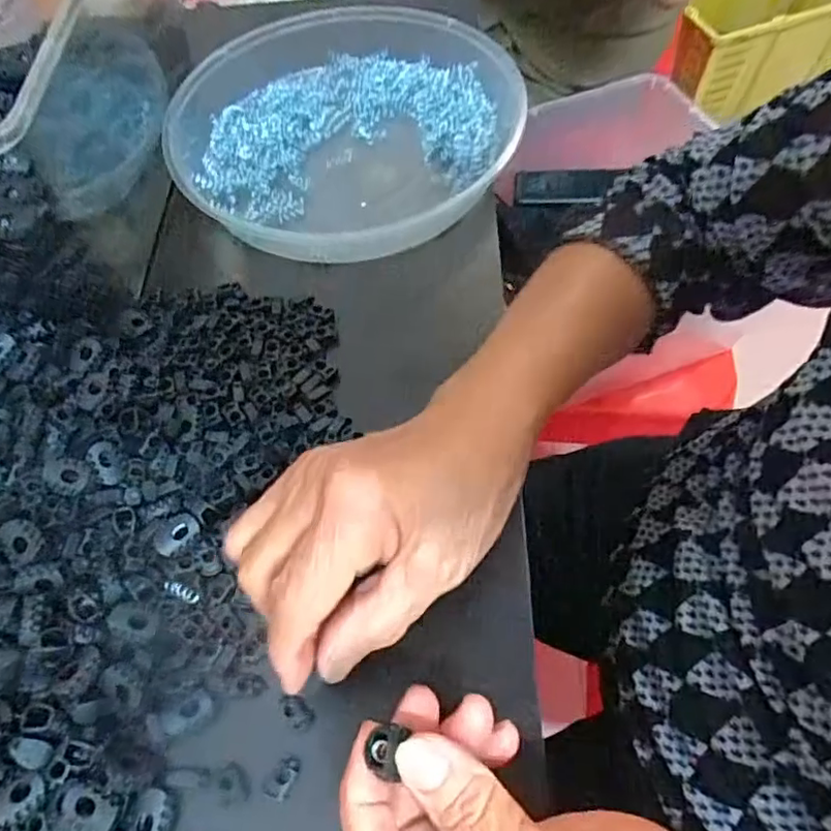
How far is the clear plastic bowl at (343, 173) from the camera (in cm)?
41.5
